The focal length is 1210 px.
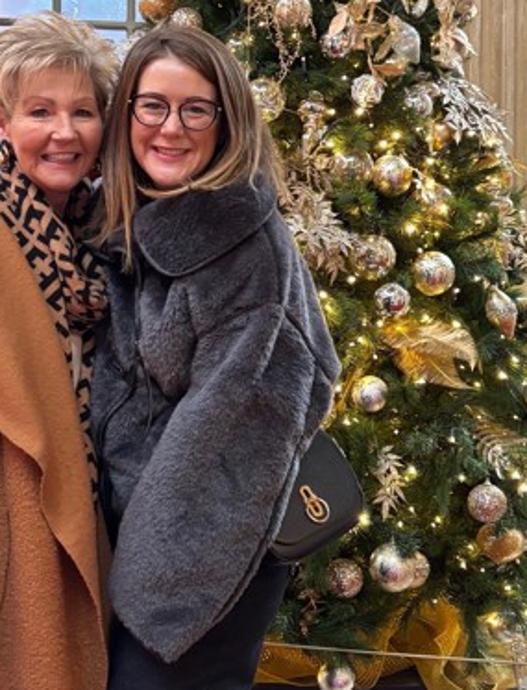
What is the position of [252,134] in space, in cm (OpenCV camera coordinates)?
(-2, -36, 204)

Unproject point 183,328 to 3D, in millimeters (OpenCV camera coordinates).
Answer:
(-130, -28, 1965)

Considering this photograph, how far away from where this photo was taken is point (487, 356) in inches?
127

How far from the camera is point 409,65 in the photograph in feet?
10.7

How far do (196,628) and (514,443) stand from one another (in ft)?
4.75

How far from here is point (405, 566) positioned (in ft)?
9.97

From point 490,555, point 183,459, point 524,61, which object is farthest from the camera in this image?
point 524,61

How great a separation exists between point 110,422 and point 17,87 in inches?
23.2

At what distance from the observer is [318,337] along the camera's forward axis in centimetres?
210

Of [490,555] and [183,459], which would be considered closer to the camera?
[183,459]

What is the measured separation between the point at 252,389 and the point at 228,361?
0.06 m

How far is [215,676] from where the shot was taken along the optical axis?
2.09 meters

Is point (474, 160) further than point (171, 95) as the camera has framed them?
Yes

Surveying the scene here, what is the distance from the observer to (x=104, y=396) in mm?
2065

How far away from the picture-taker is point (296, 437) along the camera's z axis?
2023 millimetres

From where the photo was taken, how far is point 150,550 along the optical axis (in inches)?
77.0

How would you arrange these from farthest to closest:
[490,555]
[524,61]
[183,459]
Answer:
1. [524,61]
2. [490,555]
3. [183,459]

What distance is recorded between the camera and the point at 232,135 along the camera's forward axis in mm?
2007

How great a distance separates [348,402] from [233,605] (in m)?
1.20

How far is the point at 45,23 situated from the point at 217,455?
80 centimetres

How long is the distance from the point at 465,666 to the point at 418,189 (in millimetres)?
1271

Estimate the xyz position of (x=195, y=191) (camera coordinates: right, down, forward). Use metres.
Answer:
(-0.11, -0.25, 1.97)

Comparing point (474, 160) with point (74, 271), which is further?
point (474, 160)
